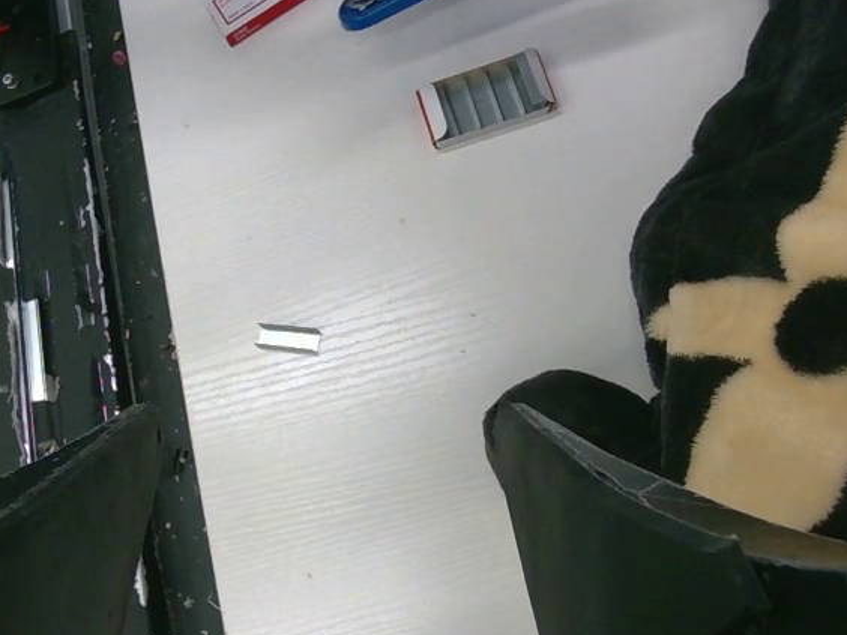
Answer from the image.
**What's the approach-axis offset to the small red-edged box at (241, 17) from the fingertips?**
36.1 cm

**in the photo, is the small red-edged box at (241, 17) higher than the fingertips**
yes

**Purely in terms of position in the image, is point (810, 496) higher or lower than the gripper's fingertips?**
lower

